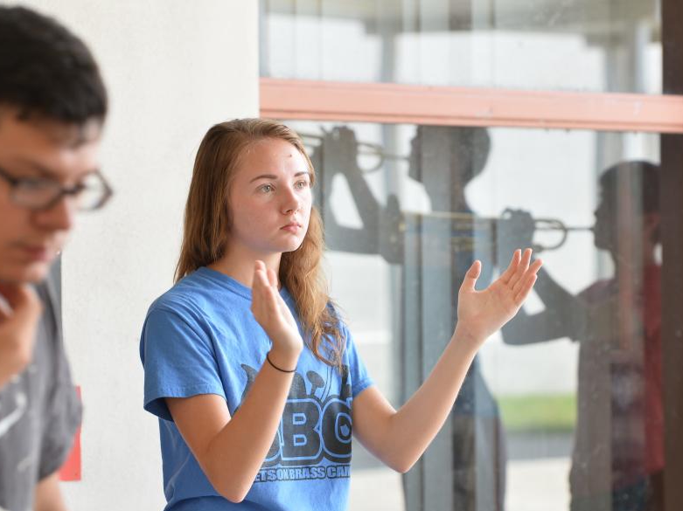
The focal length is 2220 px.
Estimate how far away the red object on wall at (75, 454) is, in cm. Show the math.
Endpoints: (75, 386), (75, 482)
Physical size ≈ 17.8 cm
Size in pixels = 482 - 386 = 96 px
Distance from the camera = focal length × physical size / size in pixels = 2220 × 17.8 / 96 = 411.6 cm
